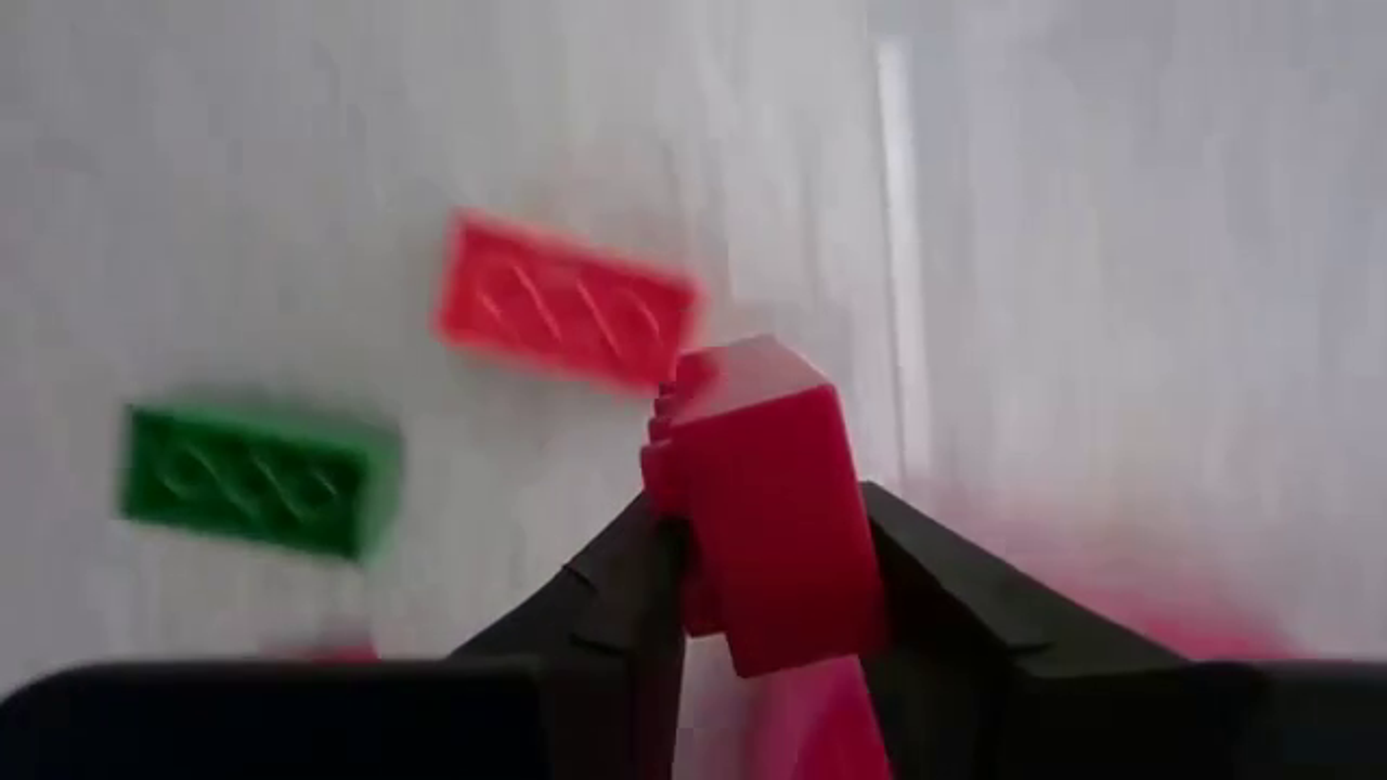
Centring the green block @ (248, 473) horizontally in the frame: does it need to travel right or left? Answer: Right
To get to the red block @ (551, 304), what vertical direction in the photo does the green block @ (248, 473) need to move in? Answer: Up
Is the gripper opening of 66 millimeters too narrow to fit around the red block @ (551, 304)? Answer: Nope
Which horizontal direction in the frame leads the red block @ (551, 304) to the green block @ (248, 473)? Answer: Left
